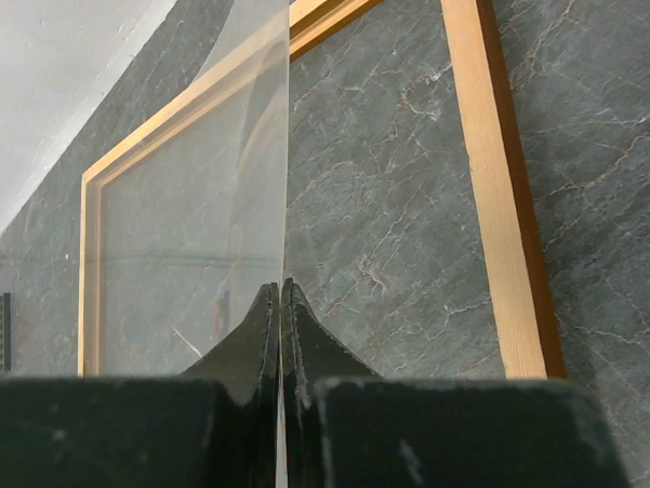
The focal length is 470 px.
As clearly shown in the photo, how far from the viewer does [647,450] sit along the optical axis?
163 mm

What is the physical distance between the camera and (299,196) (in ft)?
0.938

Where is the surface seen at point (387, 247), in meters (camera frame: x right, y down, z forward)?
(0.031, 0.002, 0.239)

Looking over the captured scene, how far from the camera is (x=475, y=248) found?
0.208 metres

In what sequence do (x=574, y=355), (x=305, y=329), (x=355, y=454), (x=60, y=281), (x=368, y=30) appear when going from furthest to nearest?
(x=60, y=281) → (x=368, y=30) → (x=574, y=355) → (x=305, y=329) → (x=355, y=454)

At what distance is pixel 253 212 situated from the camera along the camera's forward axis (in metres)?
0.314

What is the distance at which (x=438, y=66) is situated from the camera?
0.229 metres

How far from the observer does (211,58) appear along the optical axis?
1.207ft

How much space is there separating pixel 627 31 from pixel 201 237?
0.922 ft

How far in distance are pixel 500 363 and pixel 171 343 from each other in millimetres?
262

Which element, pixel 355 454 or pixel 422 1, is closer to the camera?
pixel 355 454

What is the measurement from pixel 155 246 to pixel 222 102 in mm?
143

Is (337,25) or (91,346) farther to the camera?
(91,346)

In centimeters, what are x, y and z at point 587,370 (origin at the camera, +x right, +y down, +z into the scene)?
(9.4, 4.6, 17.7)

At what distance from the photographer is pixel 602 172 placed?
7.07 inches

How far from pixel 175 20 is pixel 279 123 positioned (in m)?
0.202

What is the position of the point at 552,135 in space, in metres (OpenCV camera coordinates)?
(0.090, -0.043, 0.193)

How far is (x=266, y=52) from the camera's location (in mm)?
315

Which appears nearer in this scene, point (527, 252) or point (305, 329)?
point (305, 329)

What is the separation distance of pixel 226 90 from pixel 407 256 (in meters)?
0.203

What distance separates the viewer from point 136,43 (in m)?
0.481

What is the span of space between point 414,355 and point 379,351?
0.020m

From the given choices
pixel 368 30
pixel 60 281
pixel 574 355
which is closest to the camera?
pixel 574 355
